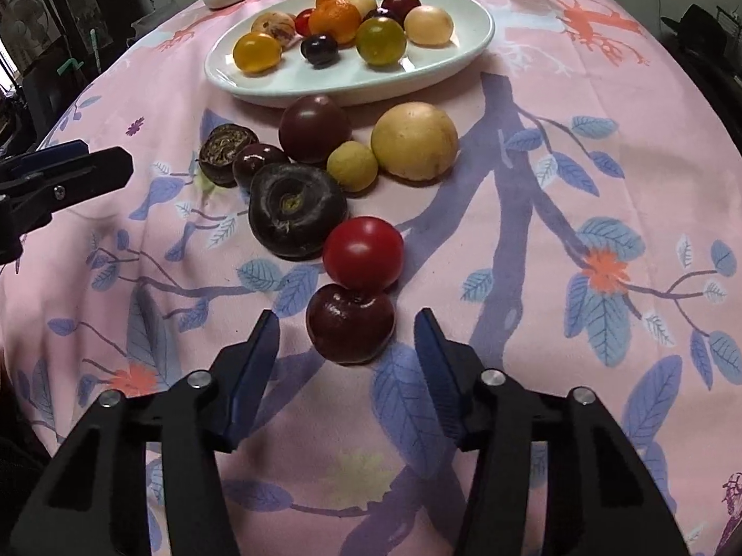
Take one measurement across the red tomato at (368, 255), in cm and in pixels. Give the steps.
True size ≈ 3.2 cm
Edge pixels: (323, 250), (403, 259)
Apparent size = √((403 - 323)² + (259 - 250)²) = 81 px
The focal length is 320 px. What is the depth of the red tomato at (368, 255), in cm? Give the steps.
Distance from the camera = focal length × true size / apparent size = 320 × 3.2 / 81 = 12.6 cm
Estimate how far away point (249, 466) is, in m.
0.098
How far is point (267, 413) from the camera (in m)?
0.112
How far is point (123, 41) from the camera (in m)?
1.143
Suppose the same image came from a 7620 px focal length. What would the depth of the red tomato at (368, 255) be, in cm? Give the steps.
Distance from the camera = focal length × true size / apparent size = 7620 × 3.2 / 81 = 301.0 cm
